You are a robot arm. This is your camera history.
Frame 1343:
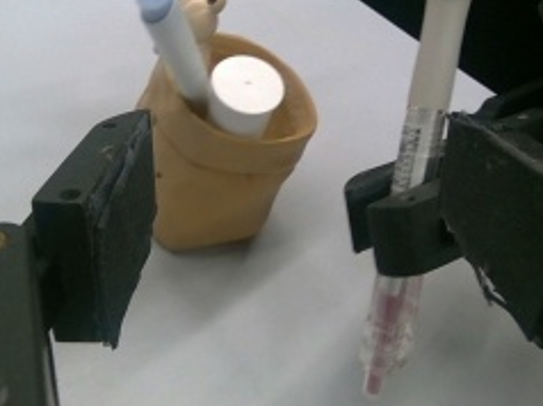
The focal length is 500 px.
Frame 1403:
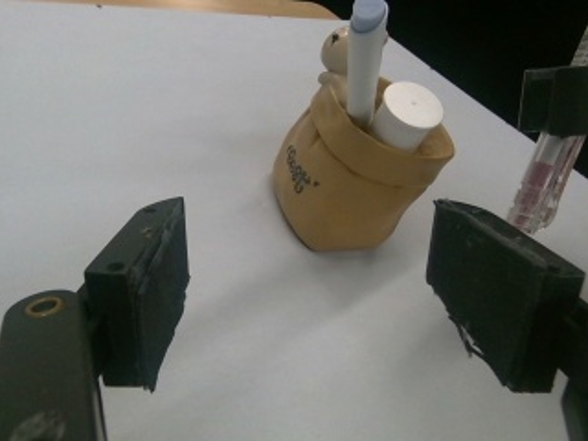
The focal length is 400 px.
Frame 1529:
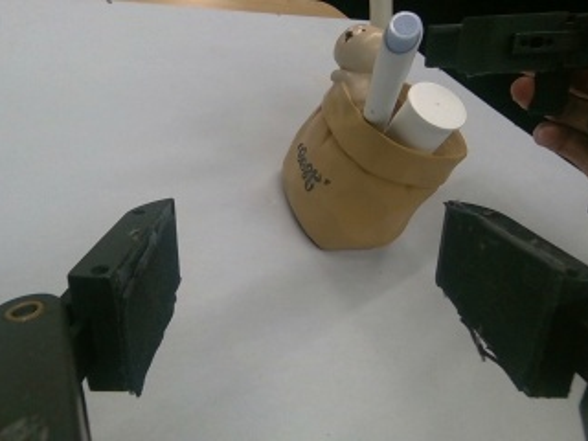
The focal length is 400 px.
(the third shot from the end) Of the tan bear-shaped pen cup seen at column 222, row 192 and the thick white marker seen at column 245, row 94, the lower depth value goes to the thick white marker.
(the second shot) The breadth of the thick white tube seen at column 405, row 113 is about 2 centimetres.
